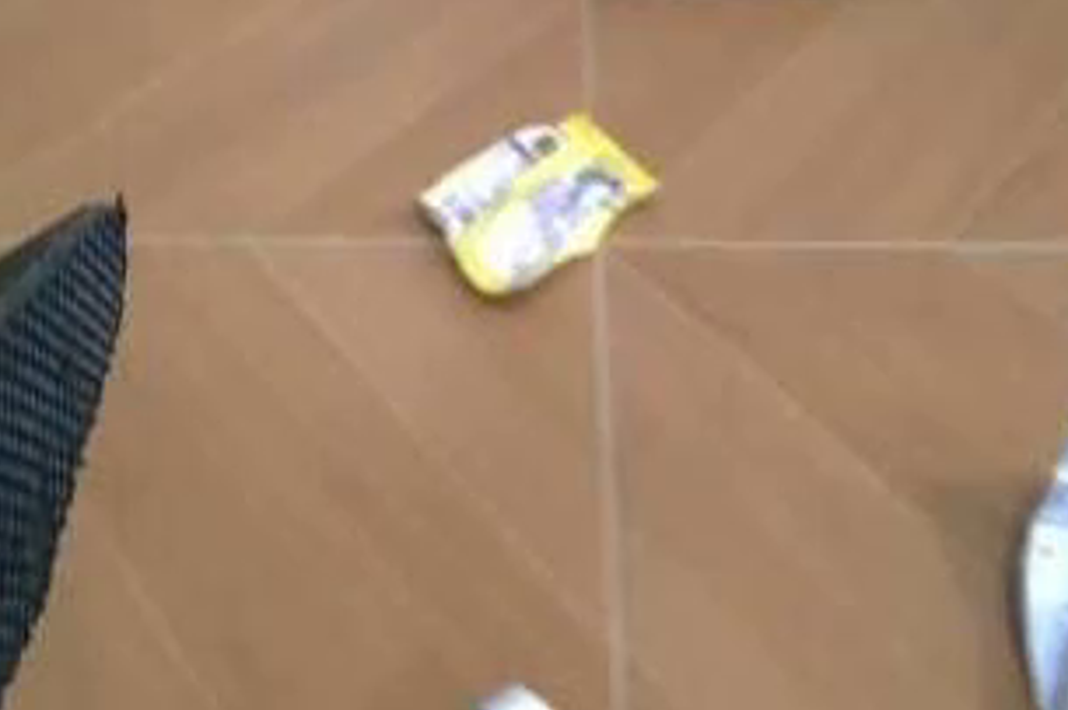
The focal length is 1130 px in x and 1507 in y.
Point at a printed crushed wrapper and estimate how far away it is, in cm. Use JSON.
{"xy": [541, 197], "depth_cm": 66.5}
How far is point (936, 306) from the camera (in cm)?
63.0
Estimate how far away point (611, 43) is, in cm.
77.7
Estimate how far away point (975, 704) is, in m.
0.49
